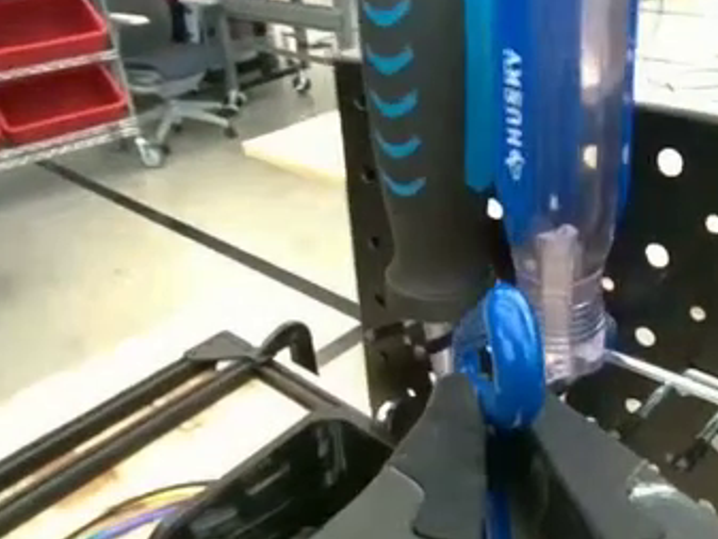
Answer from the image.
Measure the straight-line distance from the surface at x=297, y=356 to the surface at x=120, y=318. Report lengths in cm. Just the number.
174.3
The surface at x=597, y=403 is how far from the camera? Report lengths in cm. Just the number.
21.9
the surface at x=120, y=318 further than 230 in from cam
no
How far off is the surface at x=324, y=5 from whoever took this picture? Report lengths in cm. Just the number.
355.7
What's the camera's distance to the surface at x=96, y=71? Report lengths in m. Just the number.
3.398
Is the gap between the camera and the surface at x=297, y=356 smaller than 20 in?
no
